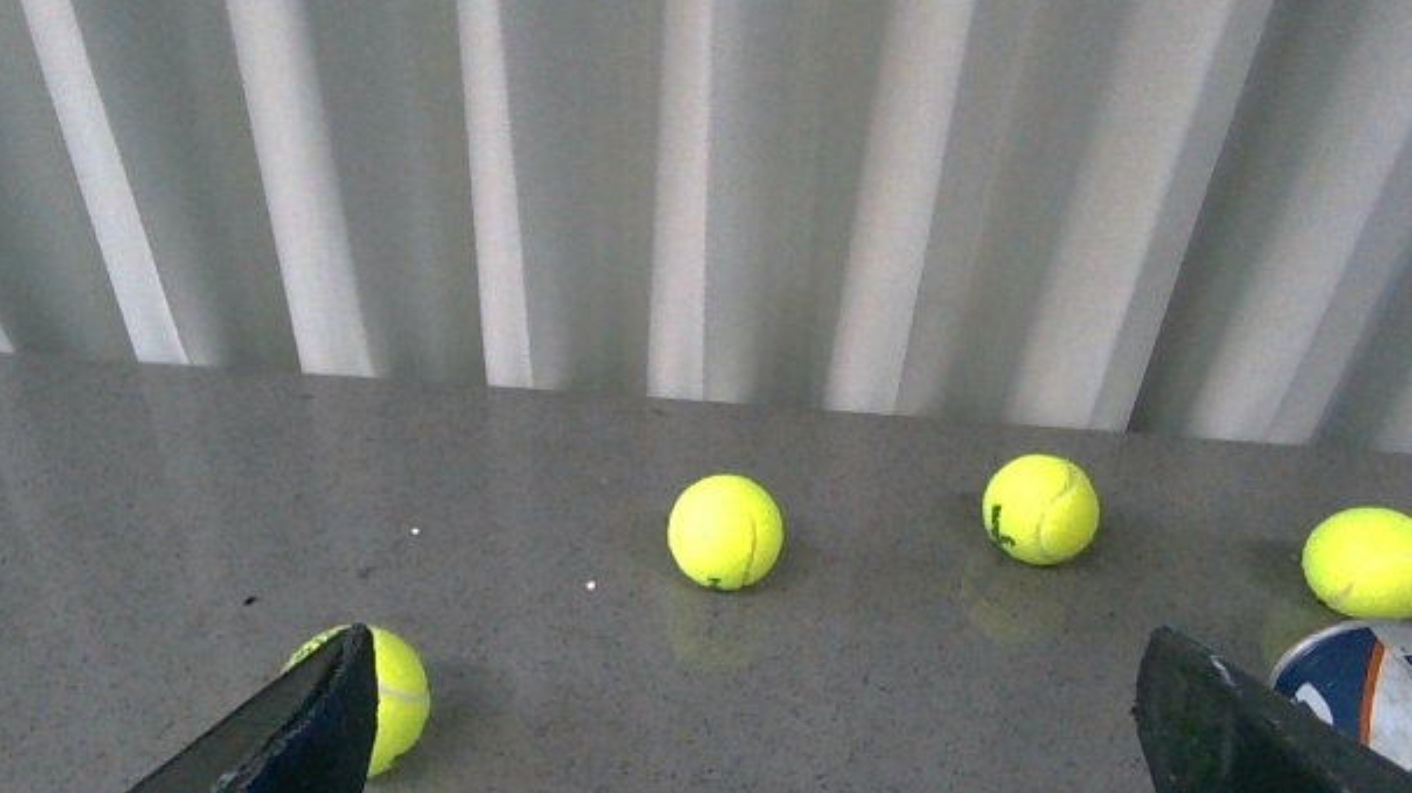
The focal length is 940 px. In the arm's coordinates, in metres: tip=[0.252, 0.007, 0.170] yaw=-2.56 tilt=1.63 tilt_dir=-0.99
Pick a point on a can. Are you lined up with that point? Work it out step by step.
Can: pixel (1347, 672)
Going straight down, the gripper lands: below the picture
Offset right in the picture ≈ 0.259 m
Offset up in the picture ≈ 0.199 m
Picture right, in the arm's axes = (cos(yaw), sin(yaw)) = (cos(-2.56), sin(-2.56)) = (-0.836, -0.549)
Picture up, in the arm's axes = (-sin(yaw), cos(yaw)) = (0.549, -0.836)
Move = offset right · picture right + offset up · picture up = 0.259 · (-0.836, -0.549) + 0.199 · (0.549, -0.836) = (-0.107, -0.309) m
New position = tip + move = (0.252, 0.007) + (-0.107, -0.309) = (0.145, -0.302) m
Length of the move = √((-0.107)² + (-0.309)²) = 0.327 m
Lined up (within 0.02 m)? 0.327 ≥ 0.02, so no
